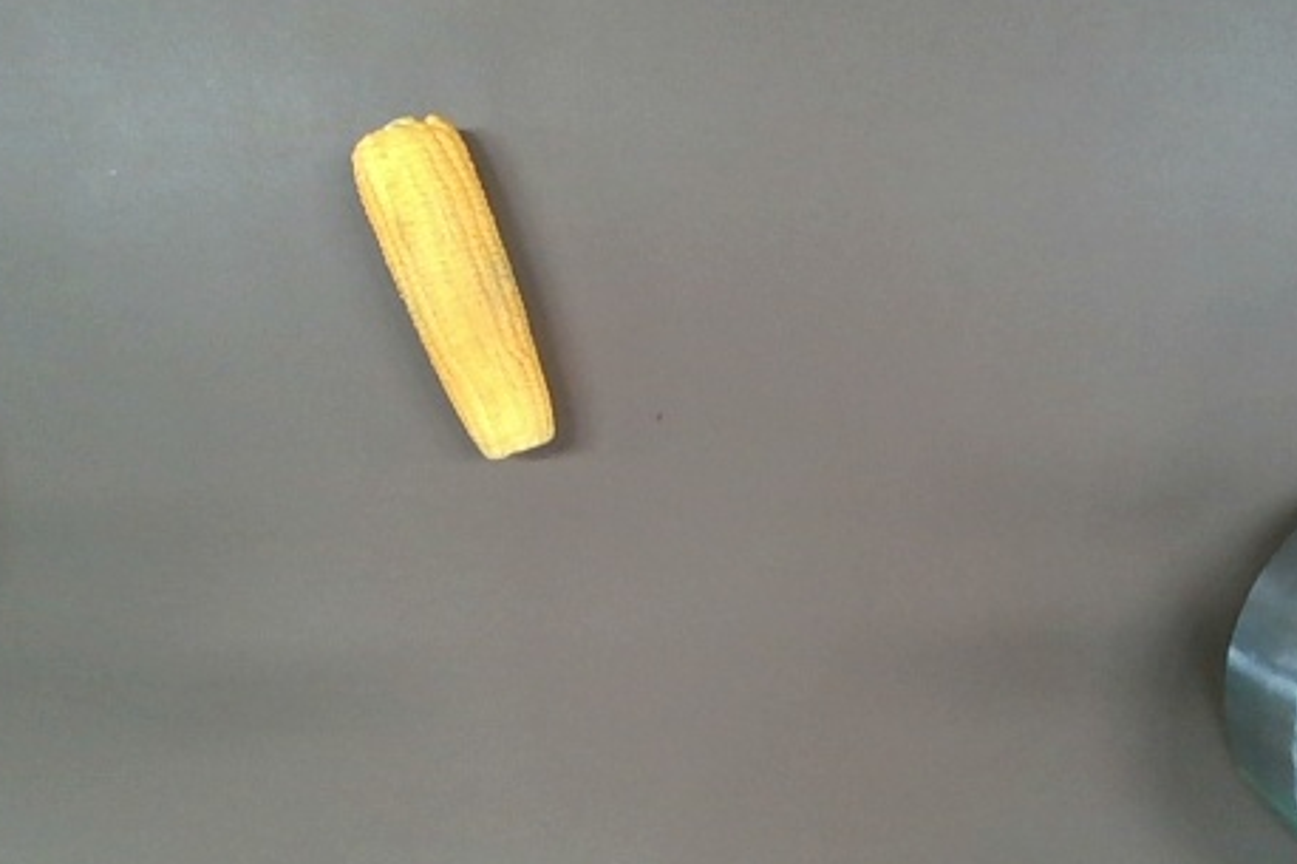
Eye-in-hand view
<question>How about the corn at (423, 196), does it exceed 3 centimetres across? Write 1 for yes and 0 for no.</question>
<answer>1</answer>
